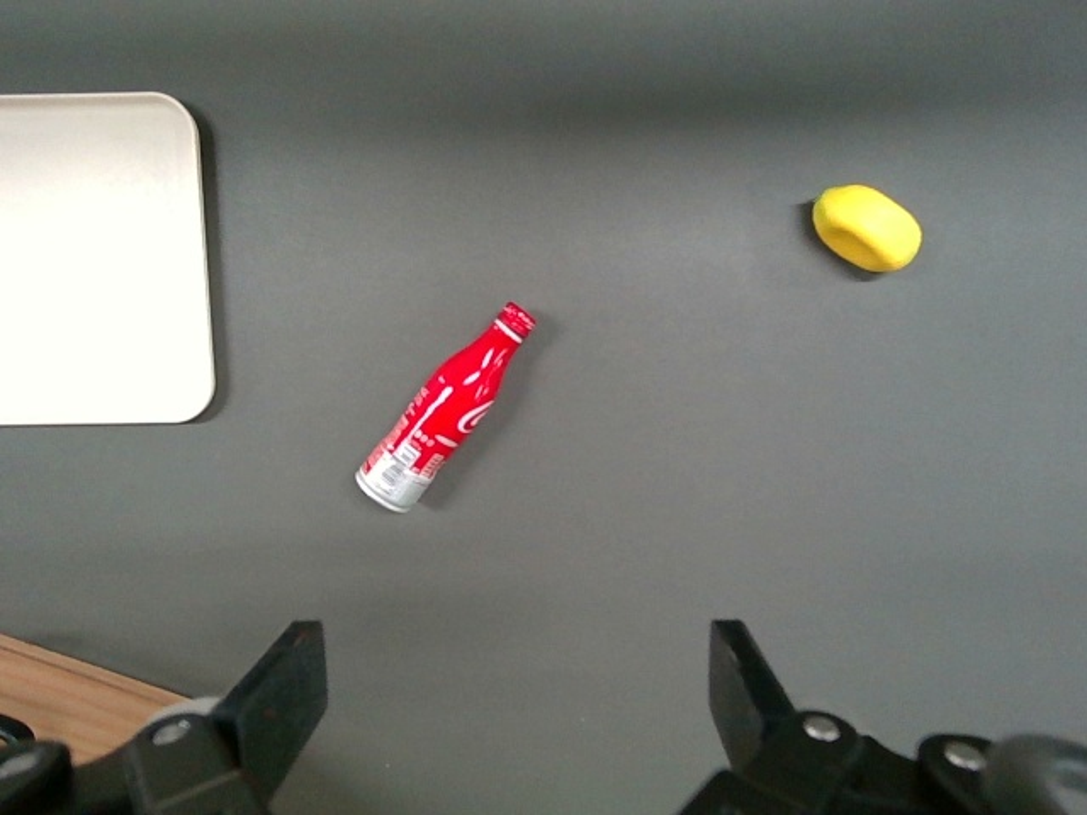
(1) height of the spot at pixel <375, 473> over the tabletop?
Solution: 3.4 cm
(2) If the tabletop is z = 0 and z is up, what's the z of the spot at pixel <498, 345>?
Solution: 3.8 cm
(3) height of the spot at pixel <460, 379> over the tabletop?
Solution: 4.3 cm
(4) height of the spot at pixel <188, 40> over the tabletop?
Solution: 0.0 cm
